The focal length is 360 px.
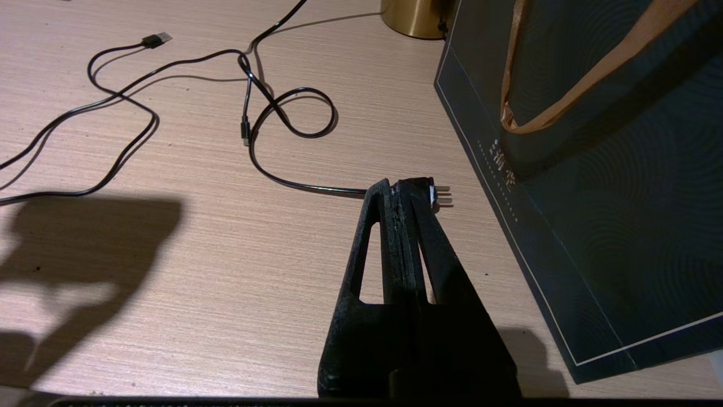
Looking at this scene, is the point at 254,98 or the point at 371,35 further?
the point at 371,35

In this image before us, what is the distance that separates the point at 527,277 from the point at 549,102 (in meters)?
0.134

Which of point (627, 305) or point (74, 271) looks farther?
point (74, 271)

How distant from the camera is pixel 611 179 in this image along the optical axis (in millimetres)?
198

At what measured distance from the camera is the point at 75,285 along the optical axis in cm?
26.8

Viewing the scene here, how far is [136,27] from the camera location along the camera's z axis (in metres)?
0.449

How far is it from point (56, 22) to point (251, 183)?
1.206 ft

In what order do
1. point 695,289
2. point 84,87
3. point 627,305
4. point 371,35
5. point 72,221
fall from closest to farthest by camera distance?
1. point 695,289
2. point 627,305
3. point 72,221
4. point 84,87
5. point 371,35

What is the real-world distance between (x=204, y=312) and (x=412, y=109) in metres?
0.274

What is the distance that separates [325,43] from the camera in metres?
0.445

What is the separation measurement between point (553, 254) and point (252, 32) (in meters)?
0.417

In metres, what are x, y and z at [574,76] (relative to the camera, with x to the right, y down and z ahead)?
(0.122, -0.074, 0.208)

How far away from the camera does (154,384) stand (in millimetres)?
234

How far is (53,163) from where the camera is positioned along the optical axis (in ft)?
1.079

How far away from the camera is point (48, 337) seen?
0.248 meters

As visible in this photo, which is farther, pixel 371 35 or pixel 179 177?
pixel 371 35

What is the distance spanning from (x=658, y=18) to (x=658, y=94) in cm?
5.5

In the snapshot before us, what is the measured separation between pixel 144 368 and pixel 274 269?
10.4 centimetres

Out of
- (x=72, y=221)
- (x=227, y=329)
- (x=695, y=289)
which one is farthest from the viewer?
(x=72, y=221)

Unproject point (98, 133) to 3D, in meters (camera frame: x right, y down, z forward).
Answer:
(-0.255, -0.069, 0.351)

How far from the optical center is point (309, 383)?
0.239 m

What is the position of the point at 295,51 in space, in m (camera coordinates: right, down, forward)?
(-0.079, -0.183, 0.435)

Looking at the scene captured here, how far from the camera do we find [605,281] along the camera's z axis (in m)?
0.211
